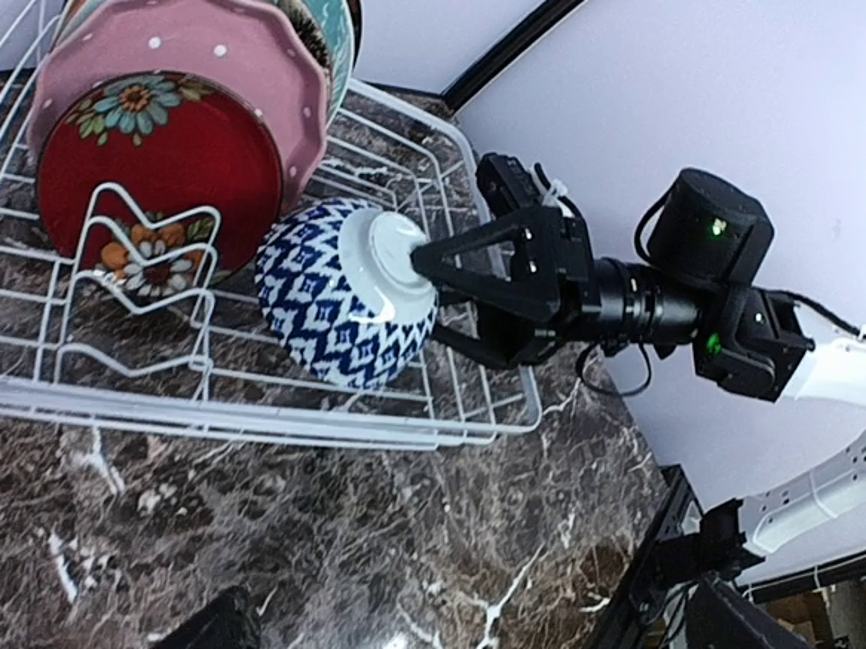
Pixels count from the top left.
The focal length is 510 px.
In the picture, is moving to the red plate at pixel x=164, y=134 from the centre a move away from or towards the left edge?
towards
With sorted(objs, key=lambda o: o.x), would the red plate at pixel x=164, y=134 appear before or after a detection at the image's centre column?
before
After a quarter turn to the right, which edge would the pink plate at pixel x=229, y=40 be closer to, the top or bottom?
top
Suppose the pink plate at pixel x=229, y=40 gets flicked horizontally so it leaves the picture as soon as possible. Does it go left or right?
left
